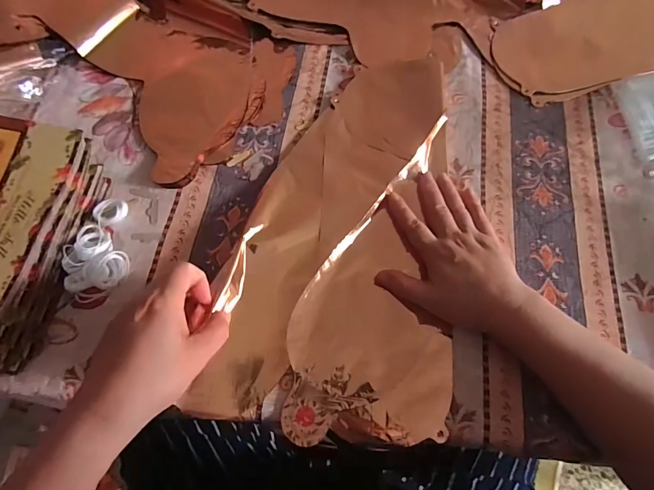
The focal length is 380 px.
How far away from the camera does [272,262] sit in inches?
13.92

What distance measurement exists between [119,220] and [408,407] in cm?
31.9

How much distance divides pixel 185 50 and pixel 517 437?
0.539 metres

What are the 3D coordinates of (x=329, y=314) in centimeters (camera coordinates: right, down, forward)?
(0.2, 6.4, 34.6)

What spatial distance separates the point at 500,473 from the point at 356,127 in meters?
0.435

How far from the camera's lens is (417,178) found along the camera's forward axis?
40.2 centimetres

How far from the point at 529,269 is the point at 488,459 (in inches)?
9.56

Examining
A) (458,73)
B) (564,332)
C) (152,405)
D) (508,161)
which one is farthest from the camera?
(458,73)

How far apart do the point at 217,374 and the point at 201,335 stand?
0.165ft

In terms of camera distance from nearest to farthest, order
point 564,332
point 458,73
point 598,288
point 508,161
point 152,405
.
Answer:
point 152,405
point 564,332
point 598,288
point 508,161
point 458,73

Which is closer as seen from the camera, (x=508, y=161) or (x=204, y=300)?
(x=204, y=300)

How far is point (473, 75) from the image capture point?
451 mm

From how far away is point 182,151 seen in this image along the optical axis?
40.2 cm

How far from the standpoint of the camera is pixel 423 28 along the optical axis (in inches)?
18.57

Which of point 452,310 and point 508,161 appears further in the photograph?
point 508,161

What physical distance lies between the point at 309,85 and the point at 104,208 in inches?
10.30

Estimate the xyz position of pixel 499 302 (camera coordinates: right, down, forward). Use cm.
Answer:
(14.1, 4.7, 31.0)

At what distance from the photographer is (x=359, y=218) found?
0.380 metres

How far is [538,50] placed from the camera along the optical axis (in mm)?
456

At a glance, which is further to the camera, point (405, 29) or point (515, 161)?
point (405, 29)

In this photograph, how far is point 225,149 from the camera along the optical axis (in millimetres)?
408

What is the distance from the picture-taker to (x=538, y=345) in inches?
11.91

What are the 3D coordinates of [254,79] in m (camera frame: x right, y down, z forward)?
(-0.085, -0.195, 0.446)
